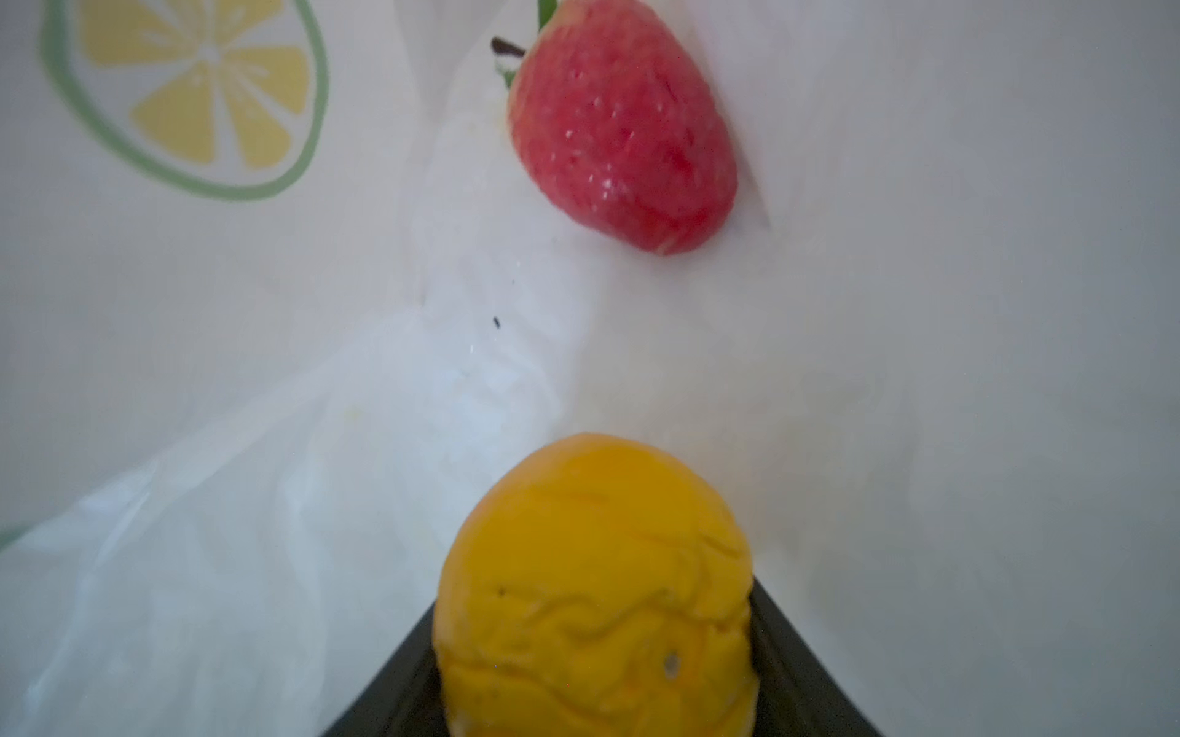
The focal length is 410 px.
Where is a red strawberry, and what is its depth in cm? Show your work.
Location: (620, 136)
Endpoints: (544, 193), (698, 70)
Apparent span = sqrt((698 - 544)^2 + (193 - 70)^2) = 197 px
Real span: about 4.7 cm
Depth = focal length * real span / apparent span = 410 * 4.7 / 197 = 9.8 cm
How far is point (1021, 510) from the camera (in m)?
0.086
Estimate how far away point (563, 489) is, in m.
0.071
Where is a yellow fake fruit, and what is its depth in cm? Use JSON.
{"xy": [592, 610], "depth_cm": 6.1}
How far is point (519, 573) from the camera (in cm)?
6.3
